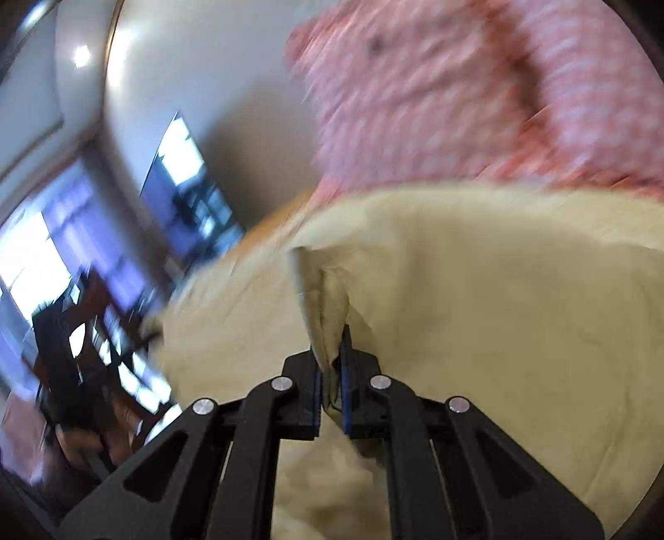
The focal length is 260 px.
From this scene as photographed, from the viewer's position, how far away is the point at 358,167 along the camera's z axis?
457mm

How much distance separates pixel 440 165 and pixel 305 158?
47.3cm

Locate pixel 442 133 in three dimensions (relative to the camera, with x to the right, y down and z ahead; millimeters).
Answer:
(168, -210, 319)

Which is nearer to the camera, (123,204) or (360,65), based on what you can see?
(360,65)

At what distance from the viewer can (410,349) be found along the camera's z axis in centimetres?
14.8

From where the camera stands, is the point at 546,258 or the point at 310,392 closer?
the point at 310,392

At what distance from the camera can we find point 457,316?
0.499ft

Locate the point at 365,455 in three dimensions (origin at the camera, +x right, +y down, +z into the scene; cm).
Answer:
(1.7, 9.3, 10.4)

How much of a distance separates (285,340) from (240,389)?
0.058 m

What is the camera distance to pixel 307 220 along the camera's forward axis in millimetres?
471

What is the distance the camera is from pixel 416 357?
142 millimetres

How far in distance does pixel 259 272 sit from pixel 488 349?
289mm

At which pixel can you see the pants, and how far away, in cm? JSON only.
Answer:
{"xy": [498, 312], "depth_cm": 13.8}

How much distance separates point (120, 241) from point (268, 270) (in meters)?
3.175

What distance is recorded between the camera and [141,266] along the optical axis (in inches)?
99.79

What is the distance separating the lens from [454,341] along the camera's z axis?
139mm

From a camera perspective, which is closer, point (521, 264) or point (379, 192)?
point (521, 264)

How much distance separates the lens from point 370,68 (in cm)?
34.2
